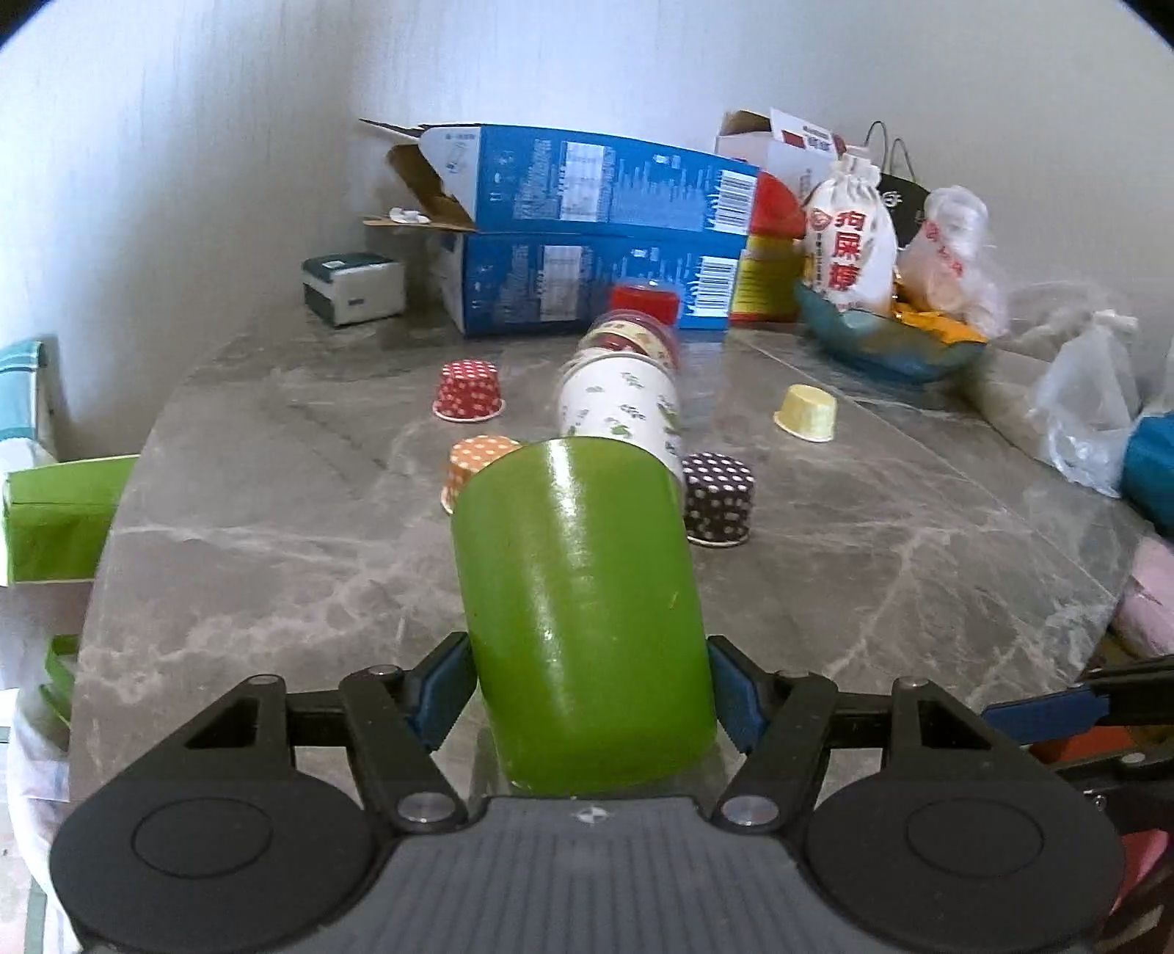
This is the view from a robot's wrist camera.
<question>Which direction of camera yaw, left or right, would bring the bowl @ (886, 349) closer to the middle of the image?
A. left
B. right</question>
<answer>B</answer>
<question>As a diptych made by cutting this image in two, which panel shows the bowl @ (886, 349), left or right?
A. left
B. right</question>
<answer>B</answer>
